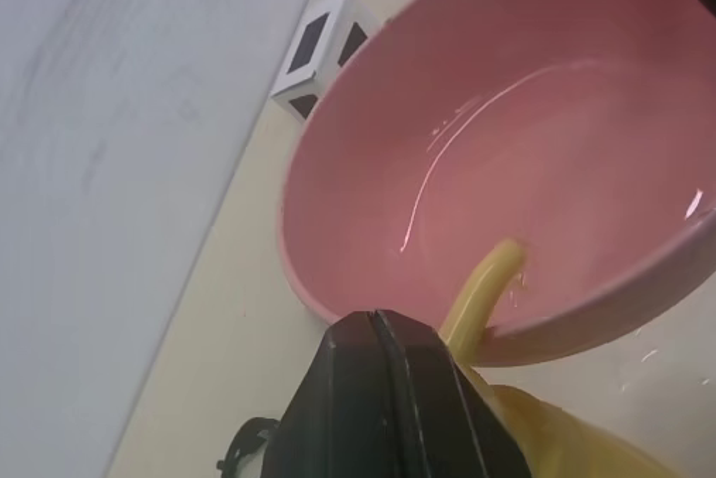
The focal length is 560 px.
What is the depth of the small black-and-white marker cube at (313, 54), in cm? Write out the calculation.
True span: about 11.8 cm
Edges: (276, 101), (356, 2)
Span in the image = sqrt((356 - 276)^2 + (101 - 2)^2) = 127 px
Distance = focal length * true span / span in the image = 560 * 11.8 / 127 = 52.0 cm
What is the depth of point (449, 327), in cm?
10.8
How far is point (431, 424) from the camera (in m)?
0.063
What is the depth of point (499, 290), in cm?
10.9
